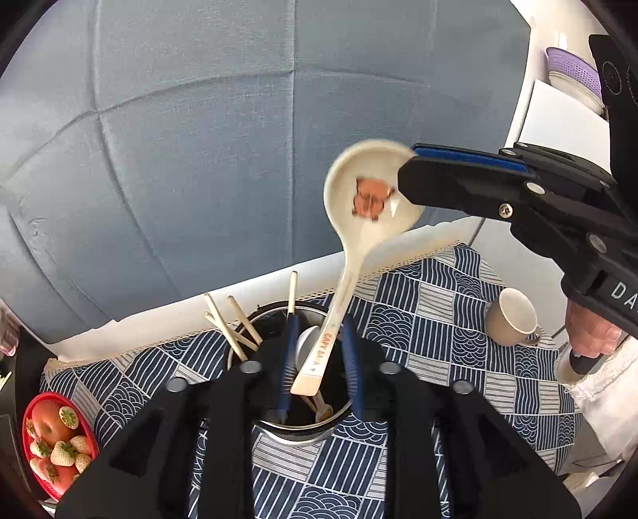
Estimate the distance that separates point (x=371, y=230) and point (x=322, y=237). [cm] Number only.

30.7

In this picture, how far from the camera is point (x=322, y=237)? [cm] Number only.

40.5

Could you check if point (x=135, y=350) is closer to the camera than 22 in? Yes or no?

Yes

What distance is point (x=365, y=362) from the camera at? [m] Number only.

0.095

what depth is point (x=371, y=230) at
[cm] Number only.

9.9

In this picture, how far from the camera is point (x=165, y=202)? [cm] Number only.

23.9

